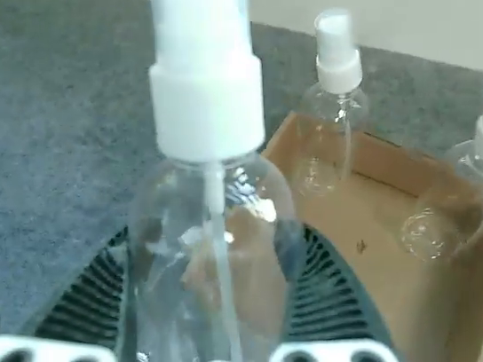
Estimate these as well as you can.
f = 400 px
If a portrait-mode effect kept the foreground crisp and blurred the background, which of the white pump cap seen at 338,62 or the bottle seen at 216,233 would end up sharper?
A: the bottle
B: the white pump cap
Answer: A
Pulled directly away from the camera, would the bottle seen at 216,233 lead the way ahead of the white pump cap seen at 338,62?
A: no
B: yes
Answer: A
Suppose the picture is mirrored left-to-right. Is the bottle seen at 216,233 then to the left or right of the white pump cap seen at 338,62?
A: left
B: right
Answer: B
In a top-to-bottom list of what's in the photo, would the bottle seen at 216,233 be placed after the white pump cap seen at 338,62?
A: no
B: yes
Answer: B
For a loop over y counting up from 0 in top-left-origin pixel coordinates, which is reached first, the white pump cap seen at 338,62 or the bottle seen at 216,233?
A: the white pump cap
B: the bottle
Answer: A
